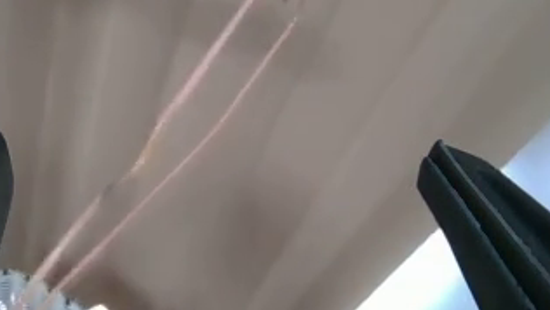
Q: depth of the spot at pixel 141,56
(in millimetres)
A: 740
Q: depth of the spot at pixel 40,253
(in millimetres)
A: 1001
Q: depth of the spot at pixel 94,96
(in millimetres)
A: 770
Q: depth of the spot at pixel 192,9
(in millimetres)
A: 699
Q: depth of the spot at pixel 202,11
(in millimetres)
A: 703
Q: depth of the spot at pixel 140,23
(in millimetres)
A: 701
